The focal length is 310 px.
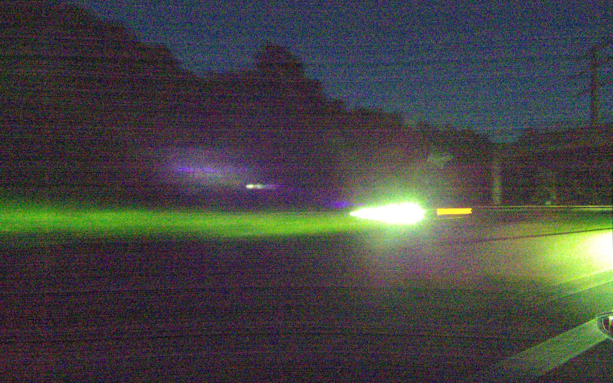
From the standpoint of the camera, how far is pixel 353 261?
11.3 feet

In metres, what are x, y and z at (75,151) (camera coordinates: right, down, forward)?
(-15.95, -2.78, 21.47)

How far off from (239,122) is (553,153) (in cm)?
3728

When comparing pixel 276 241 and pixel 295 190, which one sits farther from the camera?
pixel 295 190

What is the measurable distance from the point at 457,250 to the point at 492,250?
34.0 inches

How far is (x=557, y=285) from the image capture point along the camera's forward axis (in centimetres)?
523

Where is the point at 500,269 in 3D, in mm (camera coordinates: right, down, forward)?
(2939, 1123, 4833)

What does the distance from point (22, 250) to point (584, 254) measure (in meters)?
8.98

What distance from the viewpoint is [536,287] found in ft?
16.6

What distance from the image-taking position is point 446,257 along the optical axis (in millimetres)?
4293

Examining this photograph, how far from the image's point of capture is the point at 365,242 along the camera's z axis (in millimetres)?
4027

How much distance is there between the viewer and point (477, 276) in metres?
4.55

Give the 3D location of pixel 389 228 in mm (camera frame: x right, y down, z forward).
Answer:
(1210, 492, 4680)

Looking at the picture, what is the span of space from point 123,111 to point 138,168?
7.33 m

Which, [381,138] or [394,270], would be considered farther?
[381,138]

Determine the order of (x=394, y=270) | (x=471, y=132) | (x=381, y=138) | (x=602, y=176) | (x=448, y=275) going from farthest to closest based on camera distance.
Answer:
(x=602, y=176), (x=471, y=132), (x=381, y=138), (x=448, y=275), (x=394, y=270)

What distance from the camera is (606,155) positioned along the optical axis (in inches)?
1336

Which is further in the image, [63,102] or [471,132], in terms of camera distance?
[471,132]

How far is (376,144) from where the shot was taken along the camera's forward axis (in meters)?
43.7

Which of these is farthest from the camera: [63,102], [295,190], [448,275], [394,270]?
[295,190]

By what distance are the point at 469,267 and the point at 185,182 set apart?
2185cm

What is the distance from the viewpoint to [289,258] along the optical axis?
323 cm

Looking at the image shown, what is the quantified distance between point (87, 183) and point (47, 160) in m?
2.63
